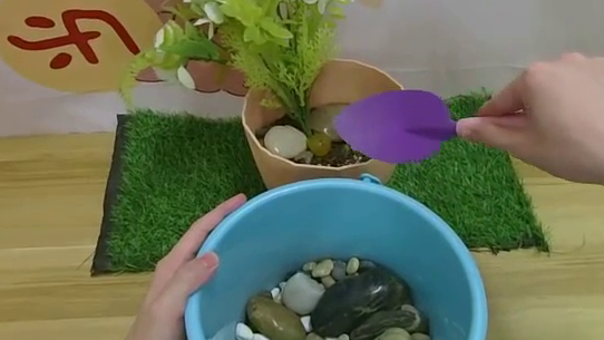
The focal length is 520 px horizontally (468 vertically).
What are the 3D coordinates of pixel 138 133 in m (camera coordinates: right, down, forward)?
(-0.210, -0.052, 0.674)

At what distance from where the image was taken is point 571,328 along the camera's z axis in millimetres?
537

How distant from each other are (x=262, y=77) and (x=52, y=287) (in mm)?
330

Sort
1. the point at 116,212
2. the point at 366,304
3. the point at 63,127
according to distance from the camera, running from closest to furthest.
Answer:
the point at 366,304, the point at 116,212, the point at 63,127

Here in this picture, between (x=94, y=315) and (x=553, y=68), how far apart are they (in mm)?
494

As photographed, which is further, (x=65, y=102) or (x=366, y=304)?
(x=65, y=102)

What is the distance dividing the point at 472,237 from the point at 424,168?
0.112m

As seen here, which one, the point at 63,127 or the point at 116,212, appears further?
the point at 63,127

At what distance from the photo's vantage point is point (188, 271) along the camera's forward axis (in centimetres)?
36.7

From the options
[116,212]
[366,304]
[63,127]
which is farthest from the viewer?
[63,127]

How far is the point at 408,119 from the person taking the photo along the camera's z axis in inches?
16.97

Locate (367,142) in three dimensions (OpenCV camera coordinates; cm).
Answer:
(5.6, -2.6, 44.0)

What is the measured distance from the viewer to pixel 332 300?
1.554 ft

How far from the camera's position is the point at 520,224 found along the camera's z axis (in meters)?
0.597

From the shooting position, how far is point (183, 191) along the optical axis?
2.081 ft

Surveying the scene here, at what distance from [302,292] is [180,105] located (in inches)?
13.55

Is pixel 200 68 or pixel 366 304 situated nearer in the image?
pixel 366 304

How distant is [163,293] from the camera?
1.198 feet

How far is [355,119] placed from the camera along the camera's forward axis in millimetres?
450

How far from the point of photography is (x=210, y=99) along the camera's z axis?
2.303 feet

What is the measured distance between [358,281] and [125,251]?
26.8 cm

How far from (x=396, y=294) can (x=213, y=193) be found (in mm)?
265

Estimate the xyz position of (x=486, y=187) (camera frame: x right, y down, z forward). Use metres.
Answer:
(0.225, 0.024, 0.631)
